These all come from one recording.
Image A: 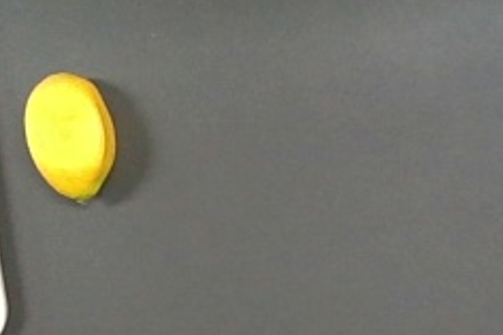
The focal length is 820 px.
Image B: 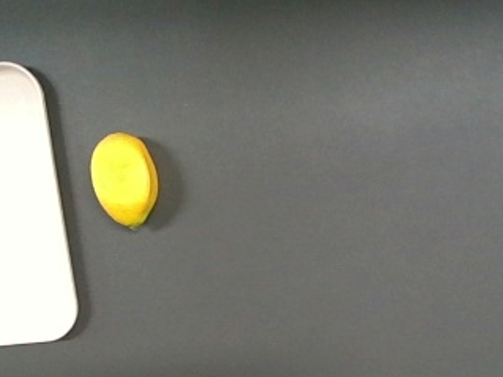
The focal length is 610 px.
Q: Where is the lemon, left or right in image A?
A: left
